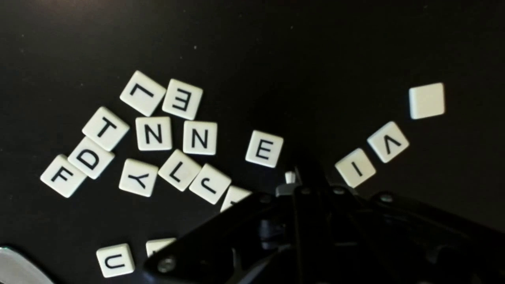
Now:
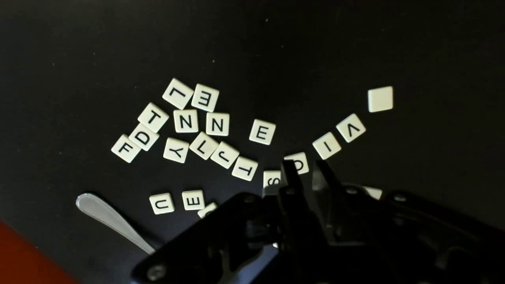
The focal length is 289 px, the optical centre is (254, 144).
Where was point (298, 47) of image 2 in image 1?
[312, 28]
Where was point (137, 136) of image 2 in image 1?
[80, 157]
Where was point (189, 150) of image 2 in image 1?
[158, 176]
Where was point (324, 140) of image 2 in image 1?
[351, 160]
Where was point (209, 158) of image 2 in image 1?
[187, 189]
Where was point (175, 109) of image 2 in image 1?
[138, 116]
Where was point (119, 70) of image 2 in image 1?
[57, 59]
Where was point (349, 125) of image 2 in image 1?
[386, 138]
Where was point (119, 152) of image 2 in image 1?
[52, 181]
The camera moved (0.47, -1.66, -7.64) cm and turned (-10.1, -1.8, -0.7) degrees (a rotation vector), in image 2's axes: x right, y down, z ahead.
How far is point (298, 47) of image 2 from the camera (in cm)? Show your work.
Same point in image 1: (312, 28)
Lens distortion: small
With the camera's turn undone = (312, 28) rotated by (10.1, 1.8, 0.7) degrees = (329, -37)
Disparity in y = -37 - 47 = -84 px
Pixels from centre = -37 - 144 = -181 px
Depth = (focal length · move down - pixels from centre · move ahead) / disparity = (289 · (-1.66) - (-181) · (-7.64)) / (-84) = (-479.74 - 1382.84) / (-84) = -1862.58 / (-84) = 22.2 cm
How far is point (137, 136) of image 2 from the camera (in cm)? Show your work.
Same point in image 1: (80, 157)
Lens distortion: small
With the camera's turn undone = (80, 157) rotated by (10.1, 1.8, 0.7) degrees = (91, 104)
Disparity in x = 91 - 137 = -46 px
Pixels from centre = 91 - 254 = -163 px
Depth = (focal length · move right - pixels from centre · move ahead) / disparity = (289 · 0.47 - (-163) · (-7.64)) / (-46) = (135.83 - 1245.32) / (-46) = -1109.49 / (-46) = 24.1 cm
